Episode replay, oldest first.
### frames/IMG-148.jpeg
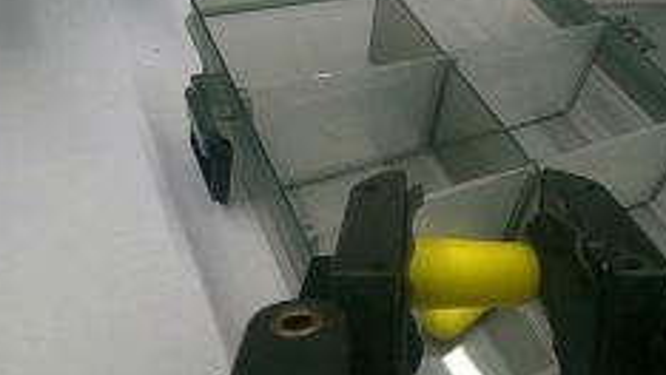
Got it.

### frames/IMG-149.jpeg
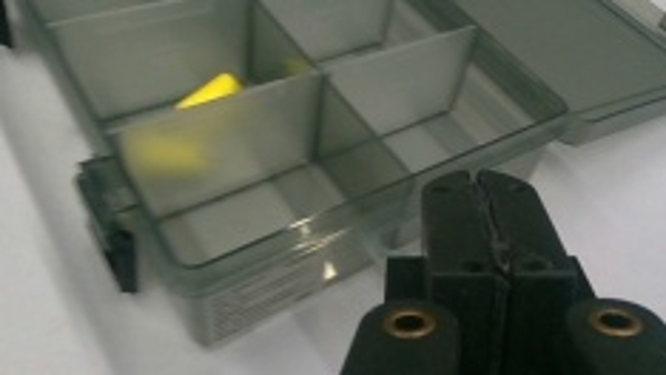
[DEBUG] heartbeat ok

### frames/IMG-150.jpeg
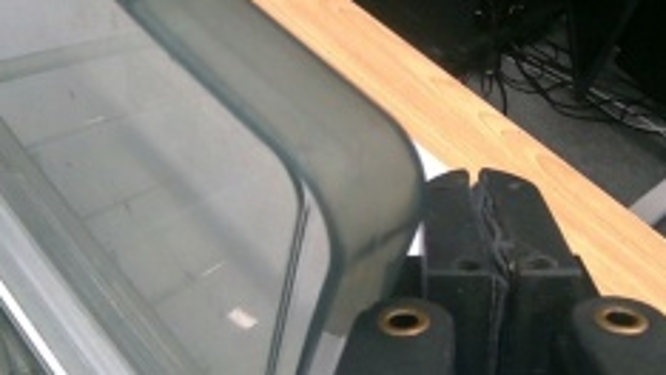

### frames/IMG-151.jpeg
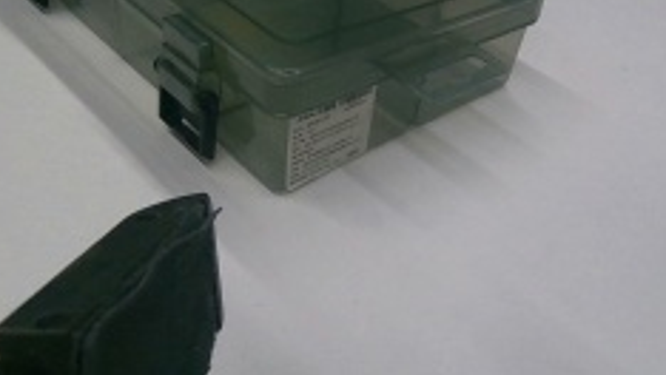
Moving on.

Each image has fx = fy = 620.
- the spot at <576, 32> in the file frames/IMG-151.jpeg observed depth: 312 mm.
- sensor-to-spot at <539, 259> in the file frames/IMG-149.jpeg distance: 79 mm.
